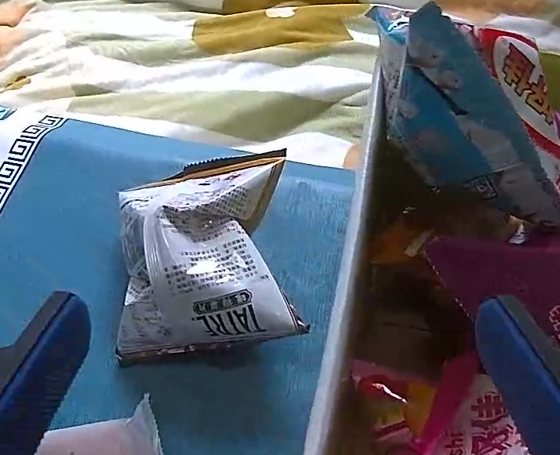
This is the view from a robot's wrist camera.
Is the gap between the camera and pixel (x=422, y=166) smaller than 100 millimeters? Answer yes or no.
no
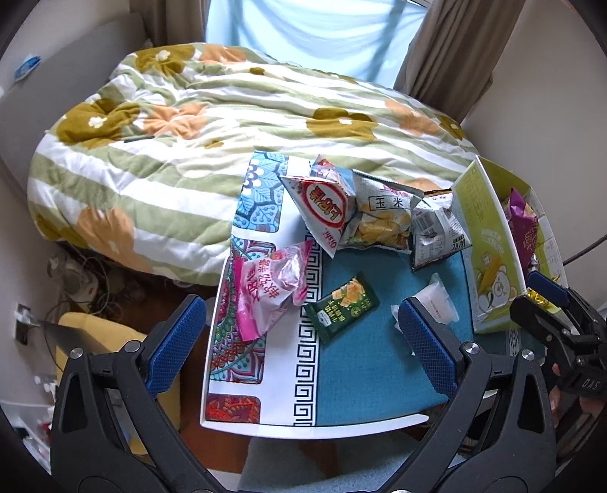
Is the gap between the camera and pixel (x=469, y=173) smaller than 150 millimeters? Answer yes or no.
no
